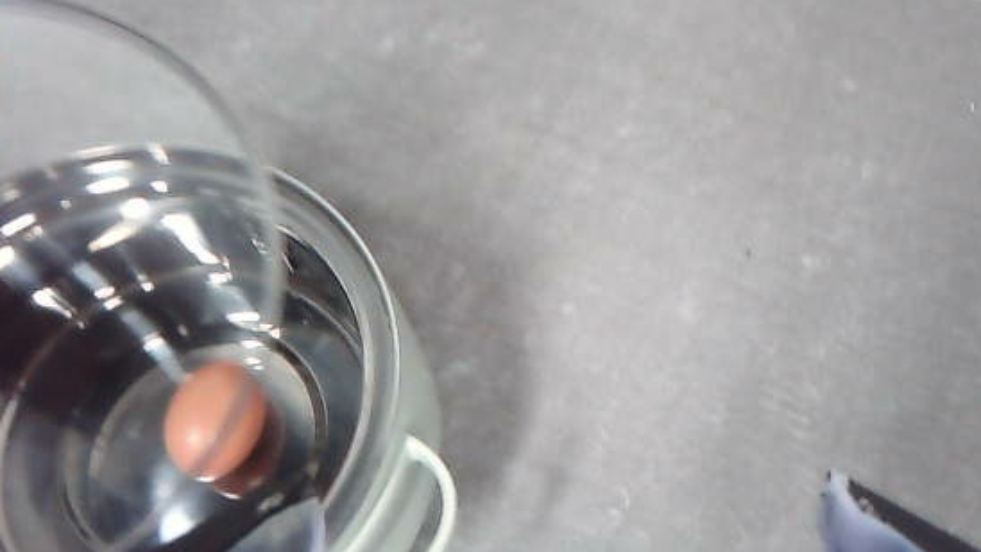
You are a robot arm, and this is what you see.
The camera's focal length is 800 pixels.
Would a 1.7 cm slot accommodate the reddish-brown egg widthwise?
nope
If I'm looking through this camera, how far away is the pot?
about 34.4 cm
